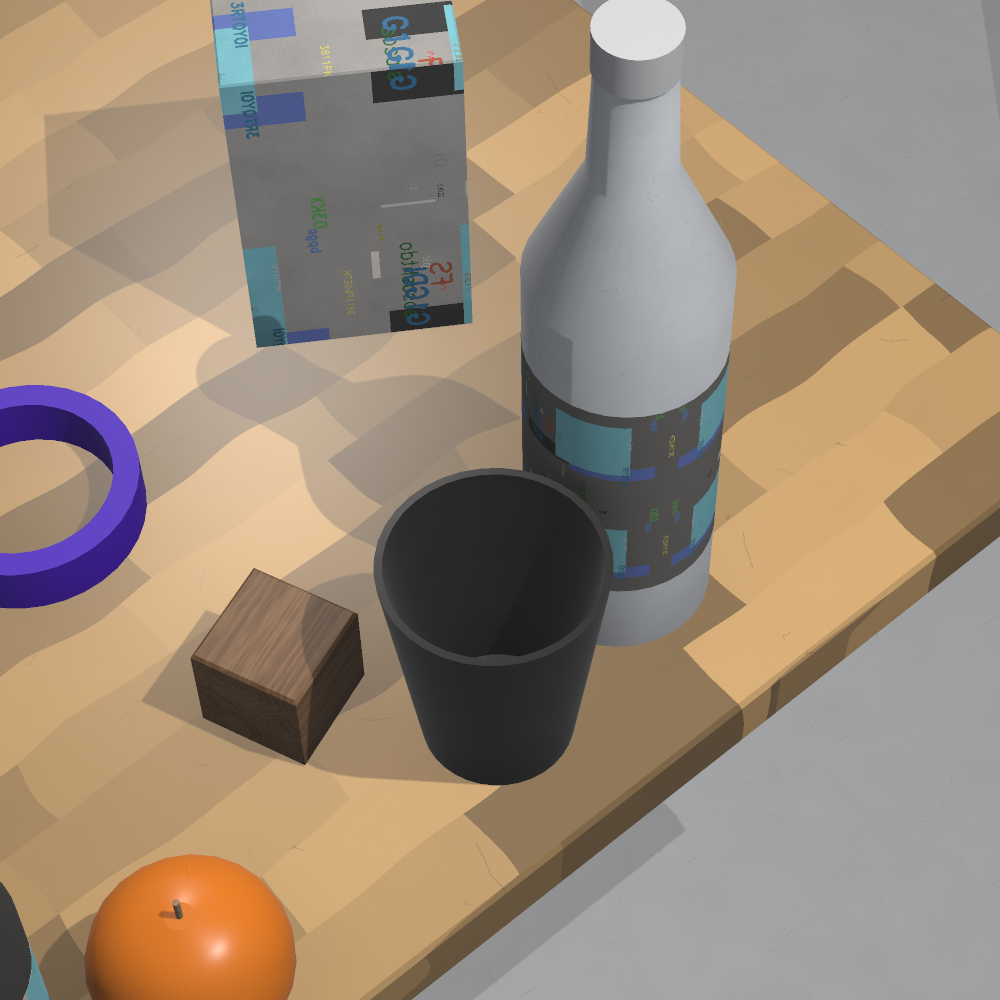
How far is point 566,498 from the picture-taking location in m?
0.926

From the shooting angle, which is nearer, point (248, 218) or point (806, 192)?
point (248, 218)

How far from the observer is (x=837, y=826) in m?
1.901

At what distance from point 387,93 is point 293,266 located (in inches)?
4.14

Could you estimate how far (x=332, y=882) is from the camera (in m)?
0.954

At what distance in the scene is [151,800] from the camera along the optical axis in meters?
0.975

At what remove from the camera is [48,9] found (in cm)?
123.5

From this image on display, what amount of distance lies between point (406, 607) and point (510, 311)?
213 mm

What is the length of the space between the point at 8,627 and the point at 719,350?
0.325m

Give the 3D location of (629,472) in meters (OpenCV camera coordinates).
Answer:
(0.047, -0.010, 0.919)

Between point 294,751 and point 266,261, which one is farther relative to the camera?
point 266,261

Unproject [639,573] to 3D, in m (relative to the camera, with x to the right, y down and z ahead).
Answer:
(0.054, 0.028, 0.972)

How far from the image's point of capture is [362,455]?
1072mm

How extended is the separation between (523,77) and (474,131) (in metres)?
0.042

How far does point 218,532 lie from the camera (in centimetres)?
105.0

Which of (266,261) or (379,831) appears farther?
(266,261)

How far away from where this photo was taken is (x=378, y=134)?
3.316 feet
